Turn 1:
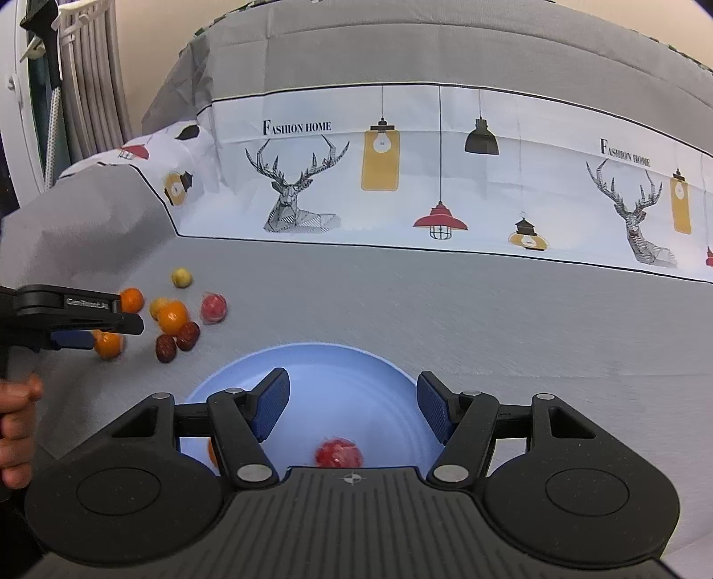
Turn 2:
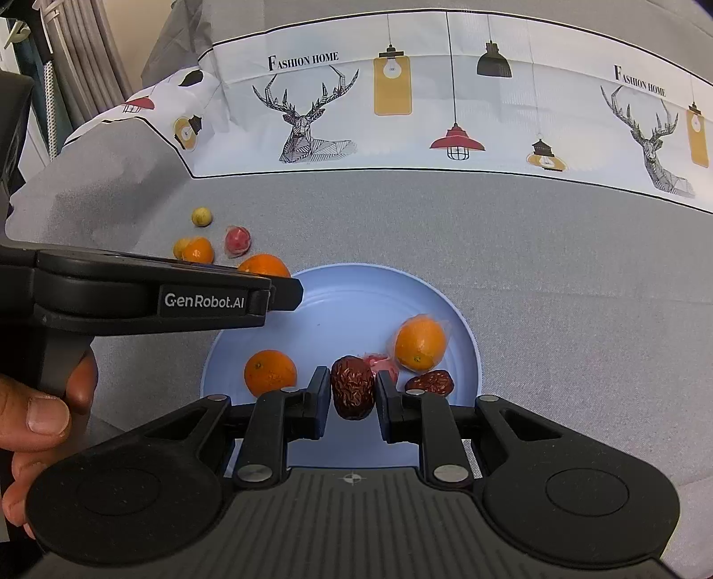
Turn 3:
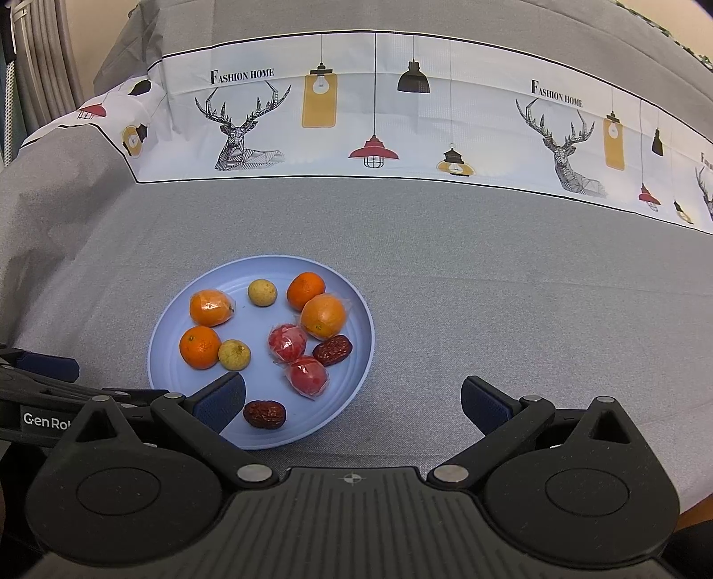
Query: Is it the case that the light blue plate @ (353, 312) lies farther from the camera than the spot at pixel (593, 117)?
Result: no
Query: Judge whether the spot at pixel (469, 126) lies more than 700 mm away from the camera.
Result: no
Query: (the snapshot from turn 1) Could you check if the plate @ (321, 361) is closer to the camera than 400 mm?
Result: yes
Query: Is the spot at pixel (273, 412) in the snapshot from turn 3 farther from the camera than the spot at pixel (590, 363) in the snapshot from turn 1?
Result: no
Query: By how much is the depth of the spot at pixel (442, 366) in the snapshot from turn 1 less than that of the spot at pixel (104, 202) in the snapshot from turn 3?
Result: 131 mm
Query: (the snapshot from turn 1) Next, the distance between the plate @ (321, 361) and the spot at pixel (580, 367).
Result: around 246 mm
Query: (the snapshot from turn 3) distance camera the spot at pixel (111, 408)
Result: around 71 mm
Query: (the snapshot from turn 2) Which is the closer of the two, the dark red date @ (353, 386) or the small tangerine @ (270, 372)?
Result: the dark red date
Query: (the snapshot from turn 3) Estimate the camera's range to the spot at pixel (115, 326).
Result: around 299 mm
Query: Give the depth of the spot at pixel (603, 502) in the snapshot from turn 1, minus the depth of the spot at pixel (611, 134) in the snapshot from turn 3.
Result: -446 mm
